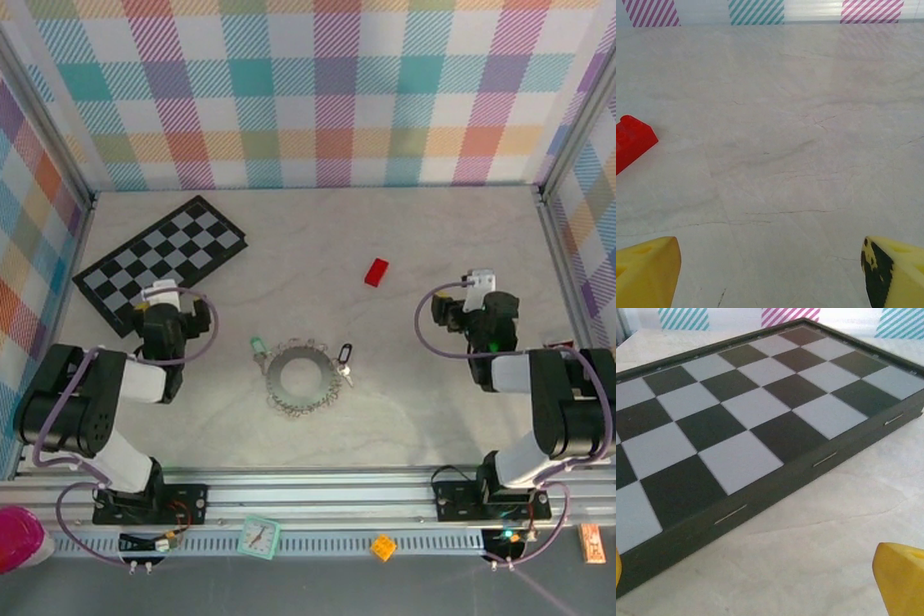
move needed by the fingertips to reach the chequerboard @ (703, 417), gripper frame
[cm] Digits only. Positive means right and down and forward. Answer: [-3.1, -2.0, 11.8]
